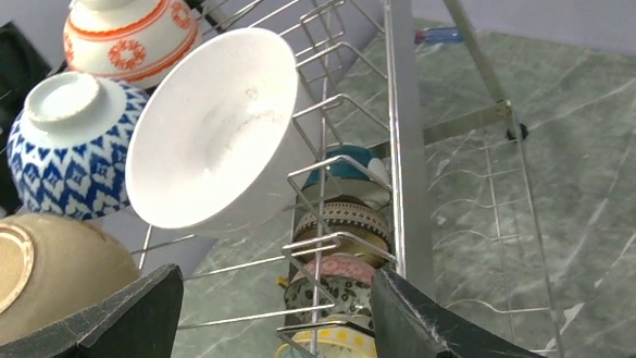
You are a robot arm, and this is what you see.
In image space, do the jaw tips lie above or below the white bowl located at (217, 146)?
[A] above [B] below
[B] below
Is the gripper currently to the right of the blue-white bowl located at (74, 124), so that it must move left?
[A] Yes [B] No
[A] Yes
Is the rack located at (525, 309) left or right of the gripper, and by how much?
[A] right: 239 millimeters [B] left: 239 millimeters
[A] right: 239 millimeters
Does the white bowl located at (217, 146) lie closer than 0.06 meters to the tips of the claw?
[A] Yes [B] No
[B] No
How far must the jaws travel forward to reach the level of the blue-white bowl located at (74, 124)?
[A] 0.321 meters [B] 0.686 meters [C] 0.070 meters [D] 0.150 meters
[D] 0.150 meters
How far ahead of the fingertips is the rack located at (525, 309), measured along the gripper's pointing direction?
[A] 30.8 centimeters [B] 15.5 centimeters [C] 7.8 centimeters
[B] 15.5 centimeters
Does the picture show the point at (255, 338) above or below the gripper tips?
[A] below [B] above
[A] below
